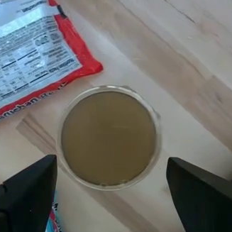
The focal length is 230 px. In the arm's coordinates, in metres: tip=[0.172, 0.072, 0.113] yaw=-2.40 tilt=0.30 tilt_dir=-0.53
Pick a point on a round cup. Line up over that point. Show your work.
Round cup: pixel (109, 137)
Spot straight below the gripper: (113, 158)
Gap right in the image ≈ -0.003 m
Gap up in the image ≈ 0.012 m
Image right, in the arm's axes = (cos(yaw), sin(yaw)) = (cos(-2.40), sin(-2.40)) = (-0.737, -0.675)
Image up, in the arm's axes = (-sin(yaw), cos(yaw)) = (0.675, -0.737)
Move = gap right × image right + gap up × image up = -0.003 × (-0.737, -0.675) + 0.012 × (0.675, -0.737) = (0.010, -0.007) m
Goal = tip + move = (0.172, 0.072) + (0.010, -0.007) = (0.182, 0.065) m
Distance to move = √(0.010² + (-0.007)²) = 0.012 m
Lined up before moving (within 0.02 m)? 0.012 < 0.02, so yes
